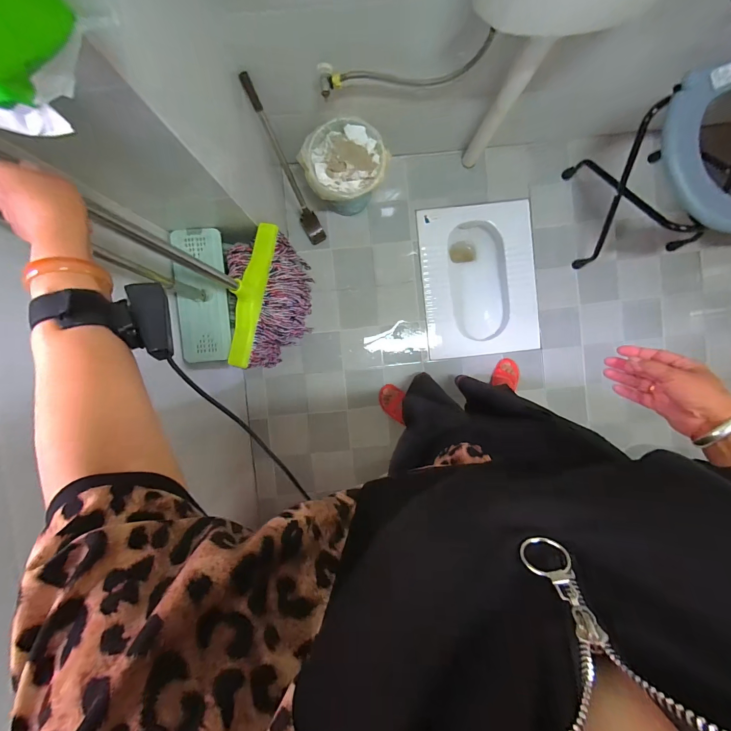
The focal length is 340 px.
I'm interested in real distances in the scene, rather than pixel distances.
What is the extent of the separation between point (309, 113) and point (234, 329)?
26.33 inches

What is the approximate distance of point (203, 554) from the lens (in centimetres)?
18.9

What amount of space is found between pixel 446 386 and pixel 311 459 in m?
0.571

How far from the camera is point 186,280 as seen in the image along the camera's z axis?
81.1cm

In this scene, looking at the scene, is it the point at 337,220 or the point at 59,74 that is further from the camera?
the point at 337,220

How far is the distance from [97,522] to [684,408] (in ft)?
1.823

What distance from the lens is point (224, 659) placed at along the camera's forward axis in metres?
0.167

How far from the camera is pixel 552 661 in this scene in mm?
136

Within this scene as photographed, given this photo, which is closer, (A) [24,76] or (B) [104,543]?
(B) [104,543]

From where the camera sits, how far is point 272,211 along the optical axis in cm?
105.3

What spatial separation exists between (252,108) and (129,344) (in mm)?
856

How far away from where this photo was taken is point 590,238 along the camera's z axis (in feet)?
4.232

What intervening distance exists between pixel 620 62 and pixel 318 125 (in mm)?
954

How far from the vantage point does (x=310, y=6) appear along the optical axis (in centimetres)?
78.0

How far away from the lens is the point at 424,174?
1241mm

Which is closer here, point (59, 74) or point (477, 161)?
point (59, 74)

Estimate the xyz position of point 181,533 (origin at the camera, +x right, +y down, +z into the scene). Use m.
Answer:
(-0.115, 0.105, 0.212)

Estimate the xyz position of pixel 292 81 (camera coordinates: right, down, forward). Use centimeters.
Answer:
(-19.5, -74.8, 87.4)

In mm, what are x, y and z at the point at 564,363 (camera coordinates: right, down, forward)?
(766, -9, 1313)

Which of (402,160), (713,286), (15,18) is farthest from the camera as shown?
(713,286)

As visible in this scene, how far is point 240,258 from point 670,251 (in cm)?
162.6

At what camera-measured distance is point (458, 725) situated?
12.9 cm

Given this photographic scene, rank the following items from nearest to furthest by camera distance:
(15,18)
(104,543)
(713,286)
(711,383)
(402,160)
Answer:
1. (104,543)
2. (15,18)
3. (711,383)
4. (402,160)
5. (713,286)
